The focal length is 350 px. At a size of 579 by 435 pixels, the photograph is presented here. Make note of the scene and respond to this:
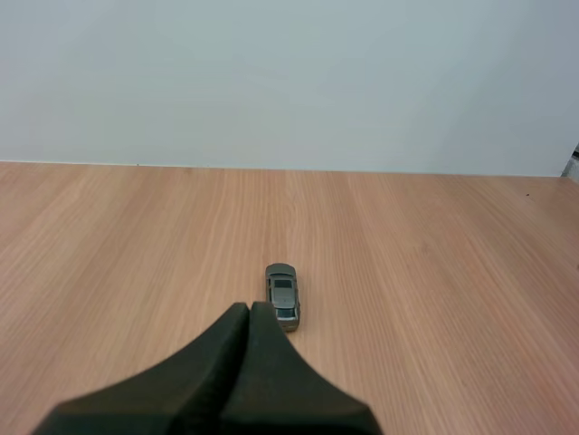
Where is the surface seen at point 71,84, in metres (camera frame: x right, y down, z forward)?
(-0.264, -0.163, 0.415)

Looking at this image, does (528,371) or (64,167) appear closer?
(528,371)

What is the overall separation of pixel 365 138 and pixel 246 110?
0.16 m

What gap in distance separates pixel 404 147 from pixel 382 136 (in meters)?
0.04

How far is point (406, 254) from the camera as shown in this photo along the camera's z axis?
352 millimetres

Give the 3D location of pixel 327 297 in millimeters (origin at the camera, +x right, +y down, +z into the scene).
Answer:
(31, 65, 300)

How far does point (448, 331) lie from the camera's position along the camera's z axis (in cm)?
27.6

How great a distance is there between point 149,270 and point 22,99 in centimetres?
29.9

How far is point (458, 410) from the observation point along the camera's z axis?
0.739 feet

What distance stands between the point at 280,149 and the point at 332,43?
14.4cm

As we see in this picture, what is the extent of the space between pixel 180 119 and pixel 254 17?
0.496 feet

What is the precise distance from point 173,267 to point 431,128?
367mm

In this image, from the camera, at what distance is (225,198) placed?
0.42 metres

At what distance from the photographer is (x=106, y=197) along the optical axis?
0.41 m

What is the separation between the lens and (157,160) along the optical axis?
1.564ft

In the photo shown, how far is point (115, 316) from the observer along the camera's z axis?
0.27m

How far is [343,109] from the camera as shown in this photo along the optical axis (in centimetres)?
44.5

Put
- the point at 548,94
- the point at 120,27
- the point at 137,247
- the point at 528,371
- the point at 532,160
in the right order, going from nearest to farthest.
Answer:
the point at 528,371 < the point at 137,247 < the point at 120,27 < the point at 548,94 < the point at 532,160

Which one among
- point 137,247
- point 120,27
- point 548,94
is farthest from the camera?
point 548,94

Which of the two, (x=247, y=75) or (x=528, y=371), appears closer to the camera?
(x=528, y=371)

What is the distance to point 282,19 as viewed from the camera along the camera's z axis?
15.05 inches

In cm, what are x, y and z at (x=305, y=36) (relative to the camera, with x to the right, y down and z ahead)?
(1.5, -20.8, 39.3)

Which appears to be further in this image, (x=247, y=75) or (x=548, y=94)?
(x=548, y=94)
